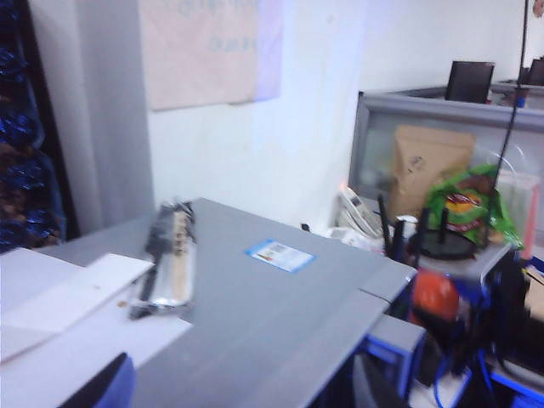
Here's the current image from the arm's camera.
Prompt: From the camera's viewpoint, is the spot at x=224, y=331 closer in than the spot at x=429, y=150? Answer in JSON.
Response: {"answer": true}

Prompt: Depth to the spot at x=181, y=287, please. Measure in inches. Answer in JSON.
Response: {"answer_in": 12.8}

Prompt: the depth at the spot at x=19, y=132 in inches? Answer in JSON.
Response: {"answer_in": 20.4}

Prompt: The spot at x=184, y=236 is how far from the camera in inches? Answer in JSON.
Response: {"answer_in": 16.2}

